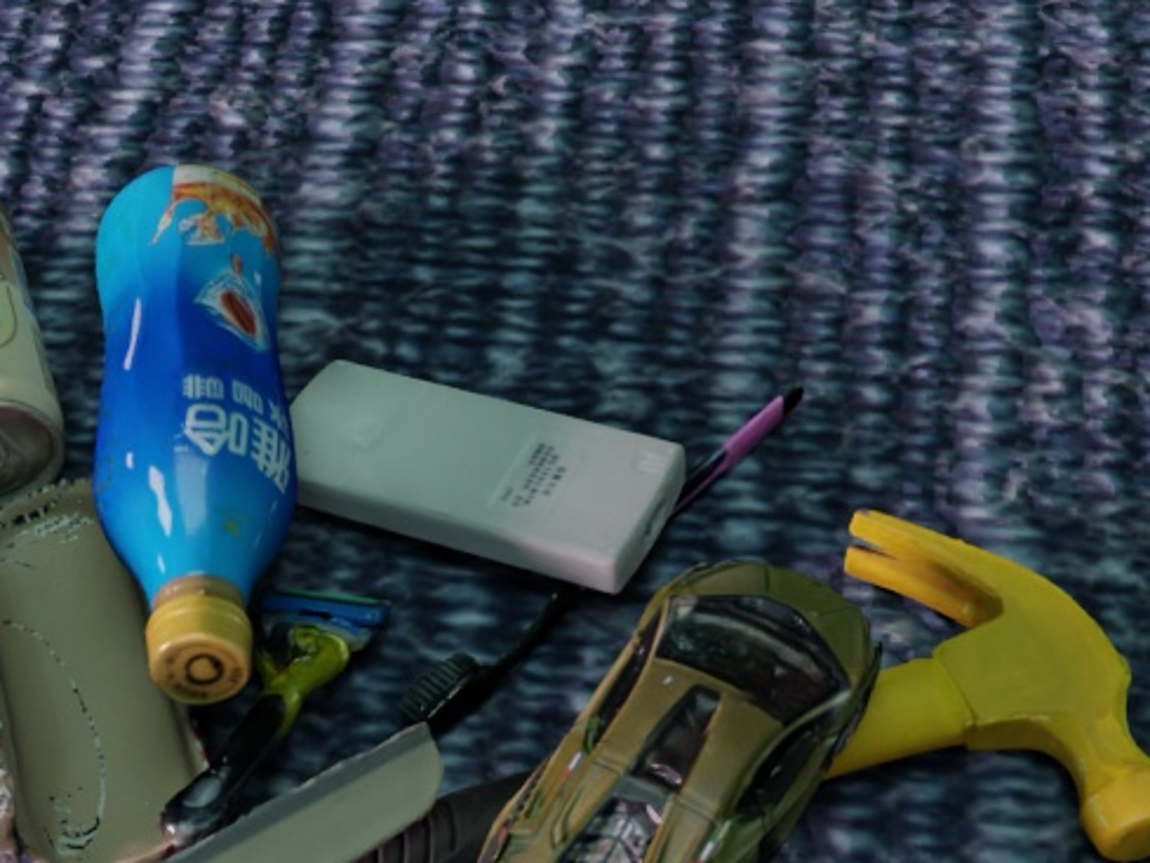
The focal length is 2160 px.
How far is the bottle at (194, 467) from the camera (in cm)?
69.1
